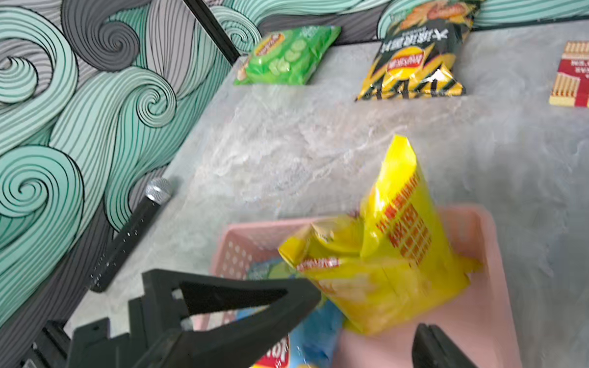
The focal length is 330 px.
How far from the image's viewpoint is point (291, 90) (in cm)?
67.9

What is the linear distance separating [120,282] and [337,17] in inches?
26.38

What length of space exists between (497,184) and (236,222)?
39.0 centimetres

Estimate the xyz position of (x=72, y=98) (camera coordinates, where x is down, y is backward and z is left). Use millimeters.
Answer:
(-167, -669, 457)

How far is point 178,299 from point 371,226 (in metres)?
0.15

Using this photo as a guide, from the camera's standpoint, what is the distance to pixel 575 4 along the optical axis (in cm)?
48.7

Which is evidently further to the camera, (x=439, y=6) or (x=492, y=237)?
(x=439, y=6)

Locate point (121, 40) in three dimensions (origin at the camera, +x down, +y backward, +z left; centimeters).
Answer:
(-30.4, -72.3, 39.1)

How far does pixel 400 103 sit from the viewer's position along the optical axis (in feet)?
1.74

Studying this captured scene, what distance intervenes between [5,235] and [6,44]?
325 mm

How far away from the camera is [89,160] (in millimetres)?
714

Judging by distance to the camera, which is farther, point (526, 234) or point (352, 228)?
point (526, 234)

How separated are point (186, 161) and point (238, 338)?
0.63 meters

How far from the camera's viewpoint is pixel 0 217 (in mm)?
609

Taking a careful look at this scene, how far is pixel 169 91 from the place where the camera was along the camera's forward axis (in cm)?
83.5

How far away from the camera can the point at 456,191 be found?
1.400 ft

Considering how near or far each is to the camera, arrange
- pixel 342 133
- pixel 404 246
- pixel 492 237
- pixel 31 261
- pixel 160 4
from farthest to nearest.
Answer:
1. pixel 160 4
2. pixel 31 261
3. pixel 342 133
4. pixel 492 237
5. pixel 404 246

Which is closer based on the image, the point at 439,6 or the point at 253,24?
the point at 439,6

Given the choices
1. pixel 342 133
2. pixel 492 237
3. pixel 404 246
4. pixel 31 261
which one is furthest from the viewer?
pixel 31 261

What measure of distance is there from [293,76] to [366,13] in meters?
0.20

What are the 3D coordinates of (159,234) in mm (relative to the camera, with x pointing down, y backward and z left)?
(88, -645, 259)

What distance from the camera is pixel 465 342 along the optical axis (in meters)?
0.35

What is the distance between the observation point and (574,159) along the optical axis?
1.256ft
